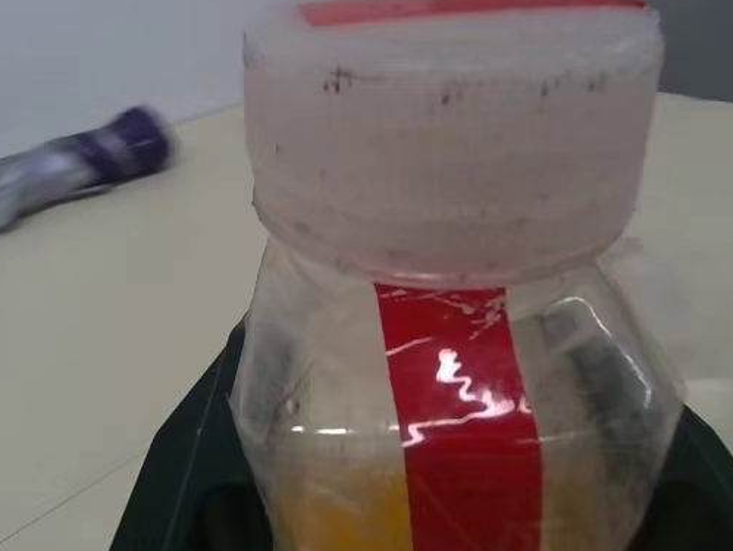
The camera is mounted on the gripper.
Prompt: Is the point at x=268, y=523 located more distant from the camera compared to the point at x=102, y=185? Yes or no?
Response: No.

Prompt: Tell me how far into the scene the point at x=2, y=178 sits, measured from the camera. Measure in centimetres.
Response: Seen from the camera, the point at x=2, y=178 lies at a depth of 41.8 centimeters.

Prompt: Of the two, the point at x=152, y=159 and the point at x=44, y=522, which one is farther back?
Response: From the camera's viewpoint, the farther of the point at x=152, y=159 and the point at x=44, y=522 is the point at x=152, y=159.

Prompt: The point at x=59, y=188 is it farther from camera than the point at x=291, y=548? Yes or no?
Response: Yes.

Prompt: Taking depth into account, what's the distance between the point at x=102, y=185 and the point at x=152, y=159 in centimetres?
Response: A straight line from the point at x=102, y=185 to the point at x=152, y=159 would be 4.8 centimeters long.

Prompt: What's the as-the-crow-flies distance from the point at x=44, y=522 to the point at x=268, y=523 in centimetres?
Response: distance from the point at x=44, y=522 to the point at x=268, y=523 is roughly 20.2 centimeters

Prompt: What is the distance between the point at x=2, y=178 and the point at x=59, y=188, measured point to point in centimetres?
Response: The distance from the point at x=2, y=178 to the point at x=59, y=188 is 3.8 centimeters.

